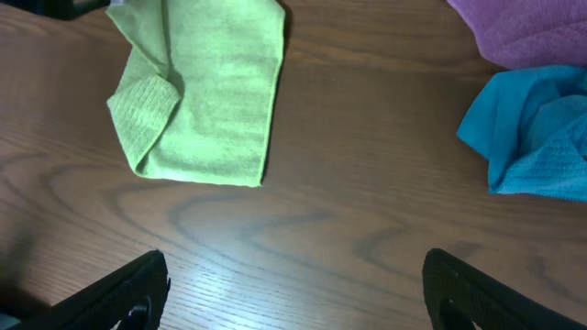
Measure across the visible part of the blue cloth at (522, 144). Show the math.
True span ≈ 11.9 cm
Endpoints: (522, 70), (522, 192)
Span in pixels = 192 - 70 = 122 px
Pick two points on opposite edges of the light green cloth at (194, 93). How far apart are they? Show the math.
True span ≈ 21.3 cm
Endpoints: (115, 93), (274, 93)
Span in pixels = 274 - 115 = 159 px
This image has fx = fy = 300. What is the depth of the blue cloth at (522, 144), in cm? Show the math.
Distance = focal length × true span / span in pixels = 300 × 11.9 / 122 = 29.3 cm
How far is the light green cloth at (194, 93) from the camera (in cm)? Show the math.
Distance = focal length × true span / span in pixels = 300 × 21.3 / 159 = 40.2 cm
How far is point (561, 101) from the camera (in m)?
0.26
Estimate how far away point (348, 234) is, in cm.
33.7
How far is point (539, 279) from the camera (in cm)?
29.7
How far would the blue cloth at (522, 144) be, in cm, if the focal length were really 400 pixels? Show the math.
Distance = focal length × true span / span in pixels = 400 × 11.9 / 122 = 39.0 cm
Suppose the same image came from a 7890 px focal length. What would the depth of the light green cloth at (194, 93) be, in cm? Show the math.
Distance = focal length × true span / span in pixels = 7890 × 21.3 / 159 = 1057.0 cm
